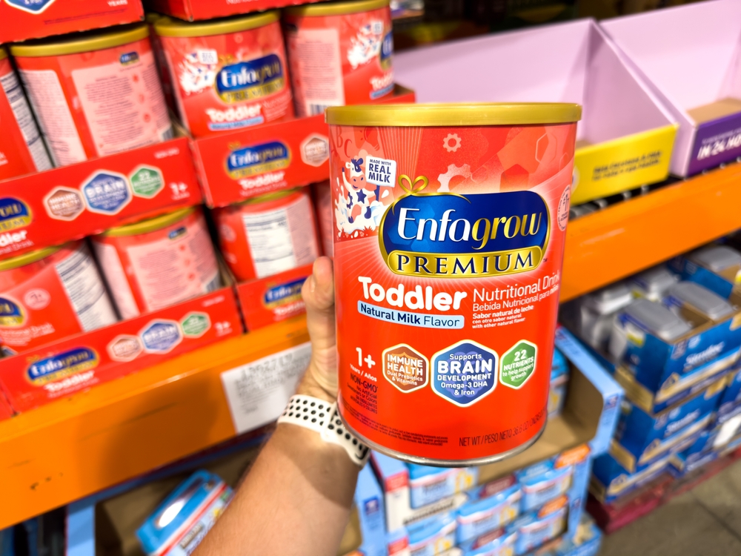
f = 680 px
What's the distance to the red formula can @ (447, 273) from the camera position? (Unit: inches) Reply in plain English. -> In this image, the depth of the red formula can @ (447, 273) is roughly 15.8 inches.
What's the distance to the gold can lid @ (456, 114) from the camera position? (Unit: inches) Reply in plain English. -> In this image, the depth of the gold can lid @ (456, 114) is roughly 14.9 inches.
What's the distance to the spot at pixel (98, 336) from the camera position? (Unit: inches) Reply in plain English. -> In this image, the depth of the spot at pixel (98, 336) is roughly 21.5 inches.
What's the distance to the spot at pixel (87, 353) from the camera position? (Unit: inches) Reply in plain English. -> In this image, the depth of the spot at pixel (87, 353) is roughly 21.6 inches.
What's the distance to the spot at pixel (355, 156) from the camera position? (Unit: inches) Reply in plain English. -> In this image, the depth of the spot at pixel (355, 156) is roughly 15.9 inches.
What's the distance to the spot at pixel (82, 191) from the camera position? (Unit: inches) Reply in plain English. -> In this image, the depth of the spot at pixel (82, 191) is roughly 20.0 inches.
distance the gold can lid @ (456, 114) and the spot at pixel (87, 353)
(Unit: inches) Reply in plain English. -> A string stretched from the gold can lid @ (456, 114) to the spot at pixel (87, 353) would measure 14.1 inches.
How far is the red formula can @ (447, 273) to the spot at pixel (98, 336)? (Unit: inches) Reply in plain English. -> Going straight from the red formula can @ (447, 273) to the spot at pixel (98, 336) covers 12.0 inches.
